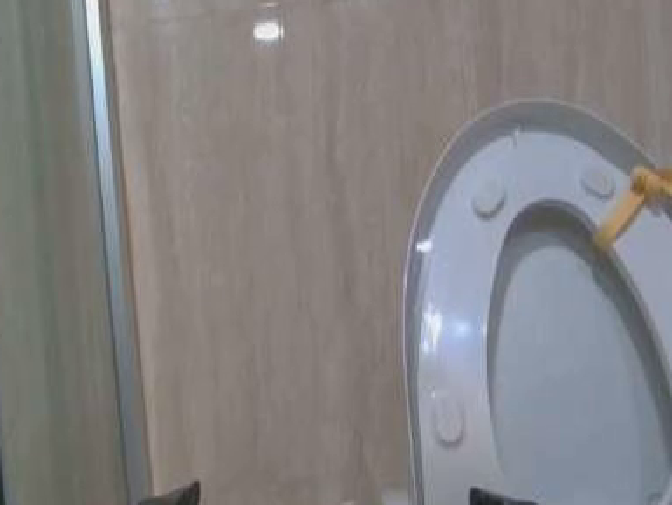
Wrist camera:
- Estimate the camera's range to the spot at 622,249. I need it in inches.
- Somewhere near 26.0 inches.
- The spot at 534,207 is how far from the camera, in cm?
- 68.0 centimetres from the camera.
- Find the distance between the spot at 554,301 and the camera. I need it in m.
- It's about 0.695 metres away.
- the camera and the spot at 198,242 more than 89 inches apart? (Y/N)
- N
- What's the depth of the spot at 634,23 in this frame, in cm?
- Estimated at 100.8 centimetres.
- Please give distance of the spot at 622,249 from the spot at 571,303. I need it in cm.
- About 7.2 centimetres.
